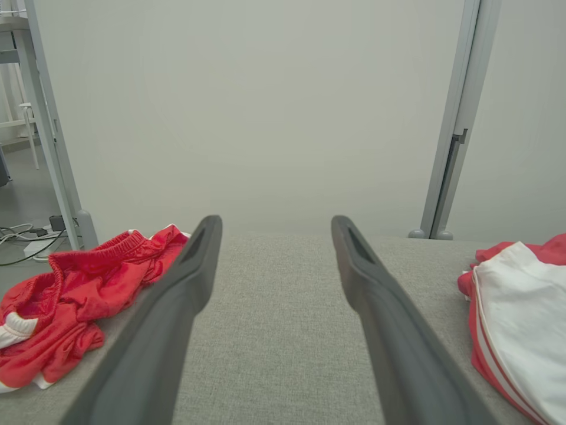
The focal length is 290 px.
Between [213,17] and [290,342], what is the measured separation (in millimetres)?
664

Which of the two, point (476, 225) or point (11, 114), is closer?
point (476, 225)

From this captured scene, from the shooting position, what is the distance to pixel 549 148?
2.080 feet

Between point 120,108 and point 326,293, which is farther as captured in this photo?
point 120,108

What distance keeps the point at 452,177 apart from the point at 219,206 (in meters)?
0.601

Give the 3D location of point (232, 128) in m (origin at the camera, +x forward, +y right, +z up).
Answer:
(0.709, -0.125, 0.206)

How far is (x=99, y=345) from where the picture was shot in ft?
0.885

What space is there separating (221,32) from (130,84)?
260mm

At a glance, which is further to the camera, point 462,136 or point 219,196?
point 219,196

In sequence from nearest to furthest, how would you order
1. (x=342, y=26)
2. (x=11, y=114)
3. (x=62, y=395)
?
(x=62, y=395) < (x=342, y=26) < (x=11, y=114)

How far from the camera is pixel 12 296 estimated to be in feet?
0.908

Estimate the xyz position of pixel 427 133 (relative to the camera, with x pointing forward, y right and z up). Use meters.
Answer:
(0.658, 0.333, 0.183)

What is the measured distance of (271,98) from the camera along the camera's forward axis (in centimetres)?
66.9

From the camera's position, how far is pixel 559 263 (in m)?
0.230

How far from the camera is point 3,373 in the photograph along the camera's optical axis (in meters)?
0.222

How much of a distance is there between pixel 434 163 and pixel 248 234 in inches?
19.30

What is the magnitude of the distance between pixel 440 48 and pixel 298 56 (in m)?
0.300

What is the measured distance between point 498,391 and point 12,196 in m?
2.197

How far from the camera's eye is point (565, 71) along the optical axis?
0.567 metres

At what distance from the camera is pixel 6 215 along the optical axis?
1377 millimetres

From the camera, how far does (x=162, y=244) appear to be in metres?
0.358

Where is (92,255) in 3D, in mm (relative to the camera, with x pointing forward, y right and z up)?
(309, -205, -46)

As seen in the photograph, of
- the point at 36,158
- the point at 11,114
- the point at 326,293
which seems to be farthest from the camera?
the point at 11,114
